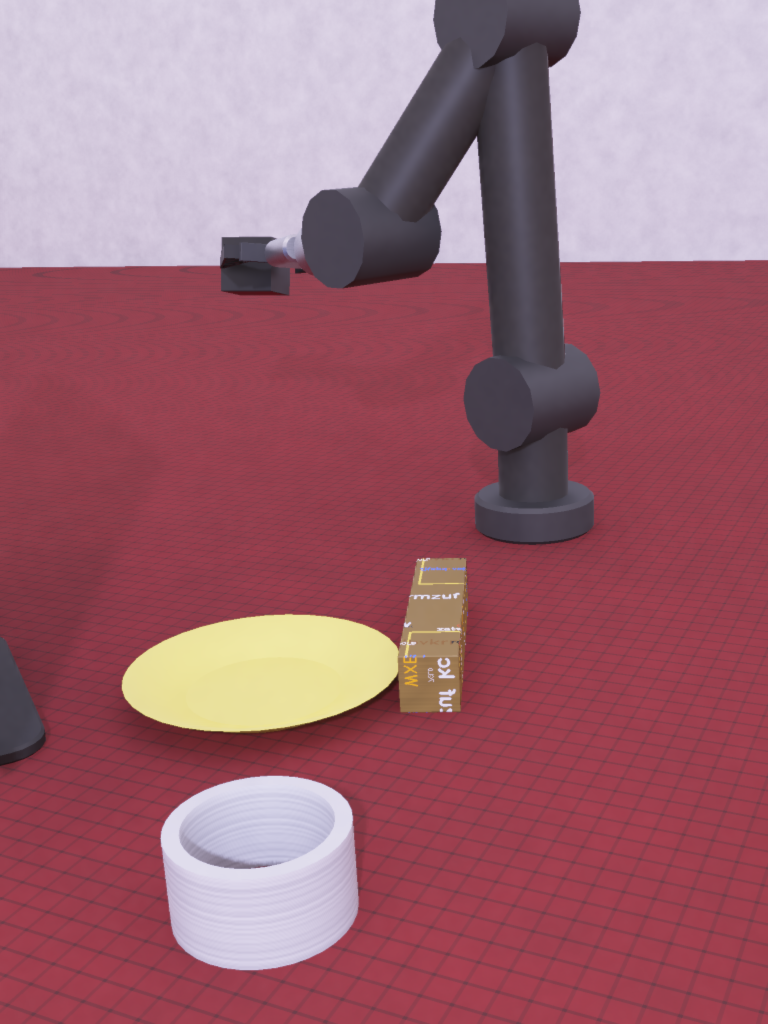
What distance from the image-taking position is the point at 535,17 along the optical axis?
1.008 metres

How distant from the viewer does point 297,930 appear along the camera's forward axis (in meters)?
0.555

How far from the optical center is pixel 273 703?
0.814m

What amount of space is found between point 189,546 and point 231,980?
0.653 metres

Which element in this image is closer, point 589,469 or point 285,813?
point 285,813

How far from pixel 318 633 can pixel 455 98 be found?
477mm

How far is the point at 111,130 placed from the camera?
13.681 ft

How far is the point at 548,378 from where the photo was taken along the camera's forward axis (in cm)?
108.2

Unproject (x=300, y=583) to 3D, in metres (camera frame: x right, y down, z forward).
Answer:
(-0.073, 0.062, 1.049)

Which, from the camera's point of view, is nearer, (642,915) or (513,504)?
(642,915)

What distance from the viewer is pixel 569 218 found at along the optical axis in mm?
3544

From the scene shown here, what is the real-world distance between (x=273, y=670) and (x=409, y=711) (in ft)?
0.392

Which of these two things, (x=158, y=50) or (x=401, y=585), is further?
(x=158, y=50)

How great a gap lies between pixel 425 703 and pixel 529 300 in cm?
43.2

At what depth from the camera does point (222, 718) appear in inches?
31.36

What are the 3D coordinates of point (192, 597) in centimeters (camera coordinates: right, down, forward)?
(-16.4, 7.3, 103.0)

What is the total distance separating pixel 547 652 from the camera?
2.885 feet
